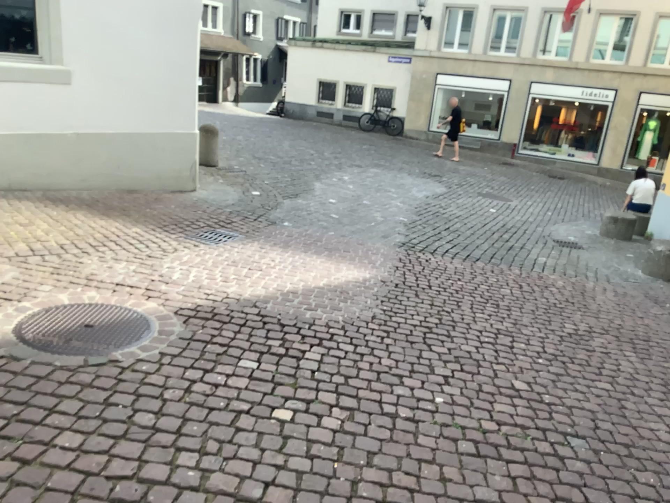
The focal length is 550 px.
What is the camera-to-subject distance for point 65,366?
8.81 feet

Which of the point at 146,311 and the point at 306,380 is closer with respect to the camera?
the point at 306,380

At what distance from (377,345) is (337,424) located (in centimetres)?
101

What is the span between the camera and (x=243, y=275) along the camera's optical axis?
4402mm

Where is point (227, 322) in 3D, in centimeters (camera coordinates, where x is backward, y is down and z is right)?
(-347, 44, -64)

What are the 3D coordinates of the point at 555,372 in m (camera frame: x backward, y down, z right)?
(-3.43, 0.74, 1.39)

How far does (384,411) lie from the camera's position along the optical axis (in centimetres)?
267

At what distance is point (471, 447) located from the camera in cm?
245

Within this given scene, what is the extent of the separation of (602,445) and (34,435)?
2494mm

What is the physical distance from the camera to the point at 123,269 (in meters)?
4.18

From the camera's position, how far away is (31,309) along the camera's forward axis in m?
3.27

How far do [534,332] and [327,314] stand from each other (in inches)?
61.2

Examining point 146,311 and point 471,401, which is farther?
point 146,311

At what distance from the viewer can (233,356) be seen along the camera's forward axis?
119 inches

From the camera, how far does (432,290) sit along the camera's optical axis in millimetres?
4781

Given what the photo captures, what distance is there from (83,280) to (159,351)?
1.23 meters

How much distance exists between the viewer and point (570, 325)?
443 cm

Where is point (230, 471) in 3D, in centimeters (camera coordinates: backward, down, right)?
(-207, 82, -37)

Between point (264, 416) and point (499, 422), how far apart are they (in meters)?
1.15

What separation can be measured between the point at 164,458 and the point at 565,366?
2567mm
